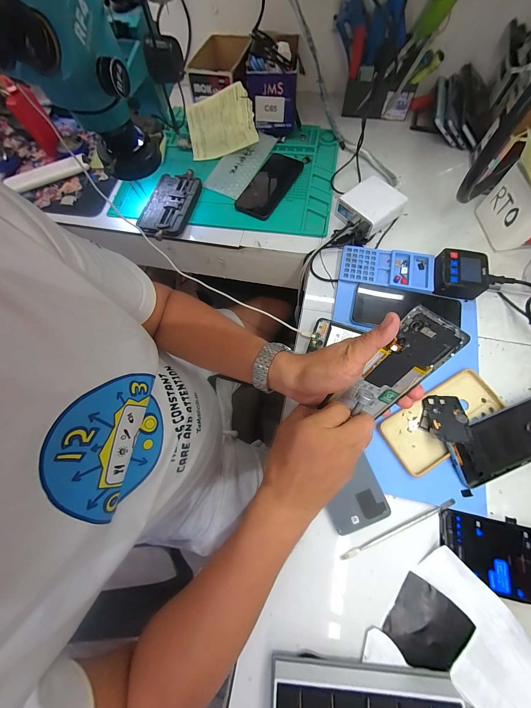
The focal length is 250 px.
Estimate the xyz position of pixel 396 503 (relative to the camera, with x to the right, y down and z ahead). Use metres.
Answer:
(0.170, 0.195, 0.330)

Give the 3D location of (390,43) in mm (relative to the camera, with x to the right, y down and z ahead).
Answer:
(238, -591, 482)

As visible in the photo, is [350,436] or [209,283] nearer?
[350,436]

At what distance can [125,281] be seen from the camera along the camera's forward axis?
0.303 m

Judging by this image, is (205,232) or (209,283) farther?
(209,283)

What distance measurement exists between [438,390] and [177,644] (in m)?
0.417

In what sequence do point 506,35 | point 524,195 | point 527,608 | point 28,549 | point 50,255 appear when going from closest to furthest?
point 28,549
point 50,255
point 527,608
point 524,195
point 506,35

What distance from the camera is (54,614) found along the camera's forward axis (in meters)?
0.198

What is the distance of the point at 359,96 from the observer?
54.8 centimetres

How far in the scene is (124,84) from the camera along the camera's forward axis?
301 mm

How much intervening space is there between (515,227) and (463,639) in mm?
573

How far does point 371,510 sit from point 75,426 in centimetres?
34.5

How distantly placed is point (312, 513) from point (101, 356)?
0.832 ft

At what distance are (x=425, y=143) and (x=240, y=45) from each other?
1.550 feet

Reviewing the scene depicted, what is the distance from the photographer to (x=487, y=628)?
0.276 metres

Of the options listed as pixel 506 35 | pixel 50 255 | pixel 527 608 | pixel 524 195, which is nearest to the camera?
pixel 50 255

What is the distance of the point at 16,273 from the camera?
7.55 inches

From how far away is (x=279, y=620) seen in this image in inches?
11.90

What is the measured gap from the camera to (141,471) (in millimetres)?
303

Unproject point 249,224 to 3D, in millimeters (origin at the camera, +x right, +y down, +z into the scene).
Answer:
(-31, -251, 491)

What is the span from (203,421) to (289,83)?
648mm

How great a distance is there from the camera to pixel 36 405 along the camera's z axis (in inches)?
7.46
